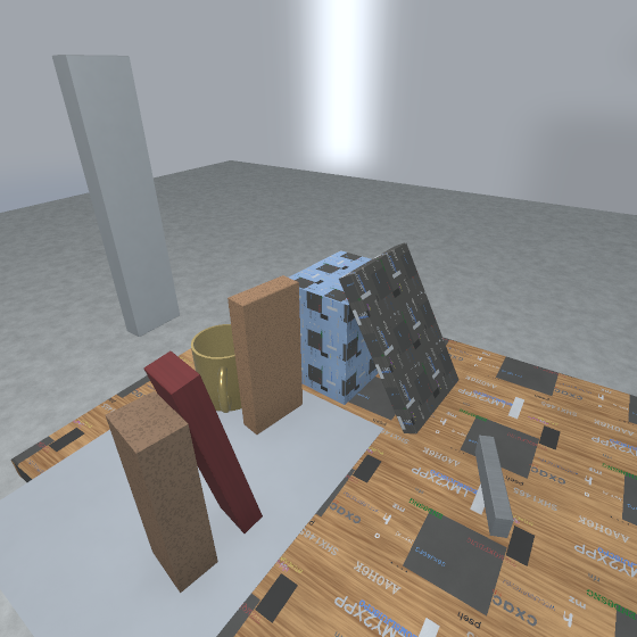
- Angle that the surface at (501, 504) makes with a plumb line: 90°
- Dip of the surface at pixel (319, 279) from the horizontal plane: 0°
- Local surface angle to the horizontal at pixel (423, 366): 60°
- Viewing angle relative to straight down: 60°
